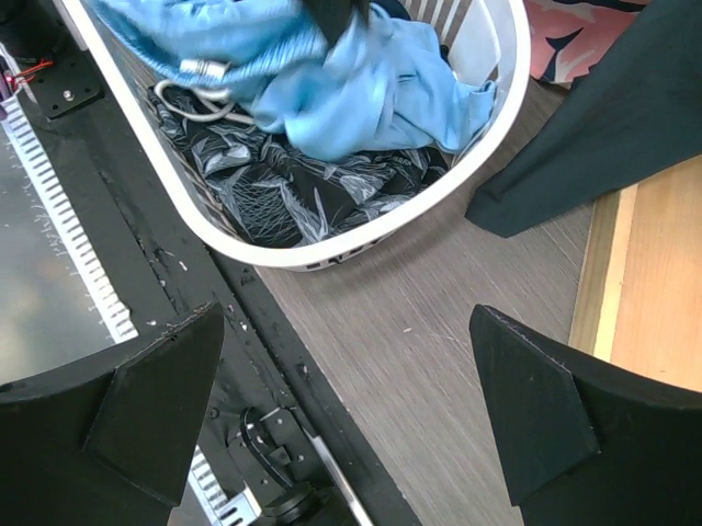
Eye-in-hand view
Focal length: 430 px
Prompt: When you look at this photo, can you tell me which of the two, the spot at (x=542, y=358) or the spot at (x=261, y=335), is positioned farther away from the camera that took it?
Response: The spot at (x=261, y=335)

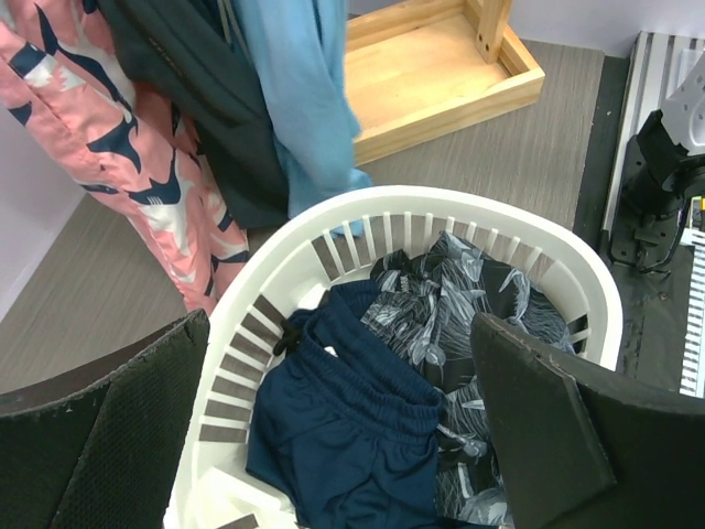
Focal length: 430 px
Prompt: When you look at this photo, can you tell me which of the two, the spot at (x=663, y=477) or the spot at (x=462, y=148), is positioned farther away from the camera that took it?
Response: The spot at (x=462, y=148)

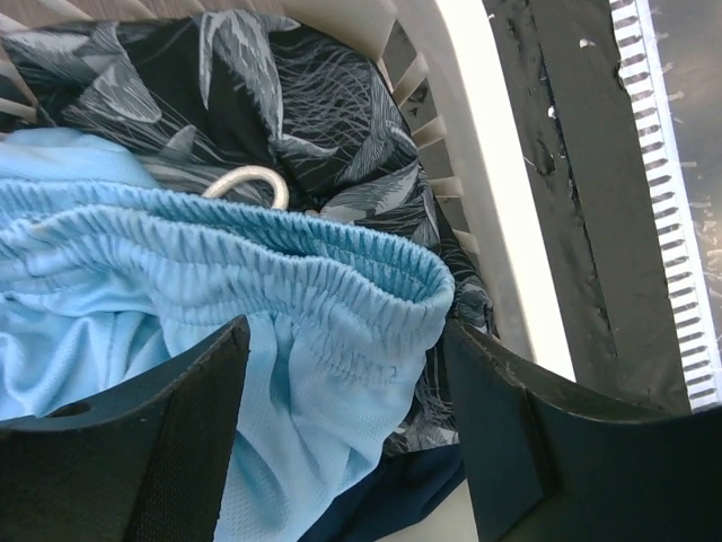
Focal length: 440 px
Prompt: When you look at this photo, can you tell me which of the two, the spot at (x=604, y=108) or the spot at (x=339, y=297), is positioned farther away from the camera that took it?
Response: The spot at (x=604, y=108)

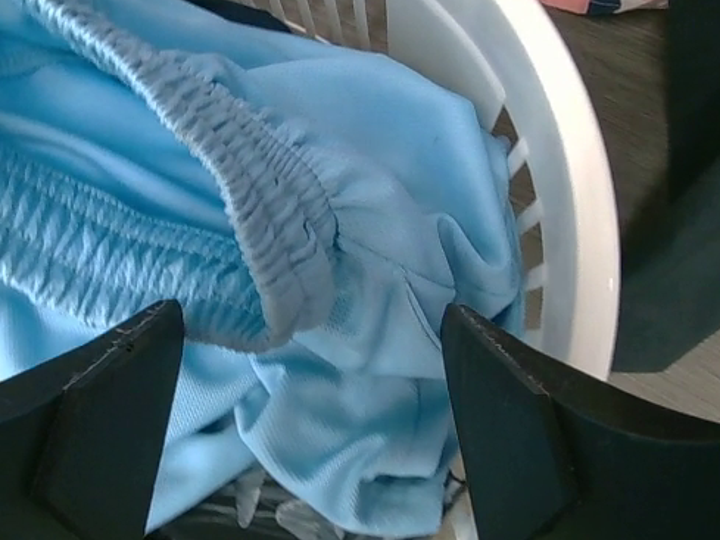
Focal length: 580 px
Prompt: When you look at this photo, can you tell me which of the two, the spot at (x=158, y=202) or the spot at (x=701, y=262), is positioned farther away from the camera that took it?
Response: The spot at (x=701, y=262)

